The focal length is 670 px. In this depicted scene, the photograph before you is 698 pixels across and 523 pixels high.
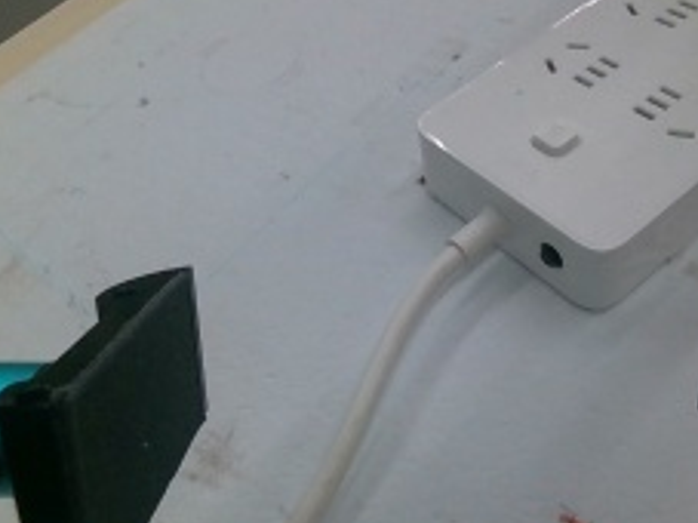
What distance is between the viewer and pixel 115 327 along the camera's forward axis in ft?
0.277

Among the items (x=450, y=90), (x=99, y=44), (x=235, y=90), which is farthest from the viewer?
(x=99, y=44)

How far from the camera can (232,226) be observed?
0.266 m

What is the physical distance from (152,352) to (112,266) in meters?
0.187

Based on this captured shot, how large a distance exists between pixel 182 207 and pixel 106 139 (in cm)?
7.2

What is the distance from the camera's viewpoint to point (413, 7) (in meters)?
0.354

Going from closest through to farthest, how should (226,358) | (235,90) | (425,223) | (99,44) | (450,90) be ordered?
1. (226,358)
2. (425,223)
3. (450,90)
4. (235,90)
5. (99,44)

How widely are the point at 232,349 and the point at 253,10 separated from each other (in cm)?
23.2

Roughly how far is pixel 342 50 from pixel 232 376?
7.44 inches

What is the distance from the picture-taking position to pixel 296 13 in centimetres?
37.1

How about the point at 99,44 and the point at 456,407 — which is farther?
the point at 99,44

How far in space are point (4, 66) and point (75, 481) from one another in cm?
38.5

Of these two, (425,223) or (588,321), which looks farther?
(425,223)

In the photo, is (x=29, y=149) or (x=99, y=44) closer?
(x=29, y=149)

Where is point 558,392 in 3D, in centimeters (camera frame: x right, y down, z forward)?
(6.1, 3.8, 18.8)

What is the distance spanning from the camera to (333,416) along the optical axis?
0.199m

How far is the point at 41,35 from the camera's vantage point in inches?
16.05

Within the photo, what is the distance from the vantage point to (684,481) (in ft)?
0.538

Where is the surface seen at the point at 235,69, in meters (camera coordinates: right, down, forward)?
(-0.057, -0.096, 0.345)

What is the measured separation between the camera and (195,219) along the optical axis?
0.273 meters

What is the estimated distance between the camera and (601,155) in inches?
8.15

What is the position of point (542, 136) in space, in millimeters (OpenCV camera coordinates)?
(63, -40, 215)

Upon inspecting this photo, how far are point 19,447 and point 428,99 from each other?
253 millimetres
